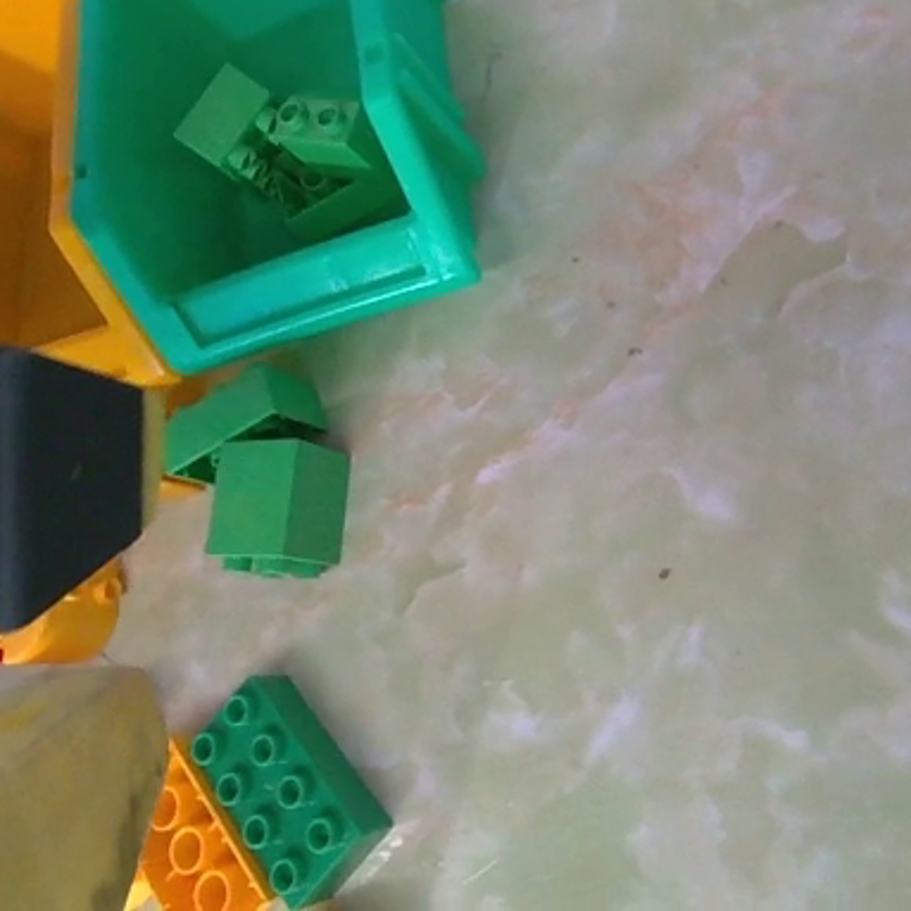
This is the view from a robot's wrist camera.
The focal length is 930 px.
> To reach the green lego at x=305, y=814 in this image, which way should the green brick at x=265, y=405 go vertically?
Down
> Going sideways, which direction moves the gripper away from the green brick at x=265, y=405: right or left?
Right
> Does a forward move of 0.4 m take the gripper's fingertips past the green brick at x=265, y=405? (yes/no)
Yes
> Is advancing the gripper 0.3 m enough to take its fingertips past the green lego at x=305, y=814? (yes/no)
Yes
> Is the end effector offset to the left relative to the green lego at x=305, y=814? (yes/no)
No
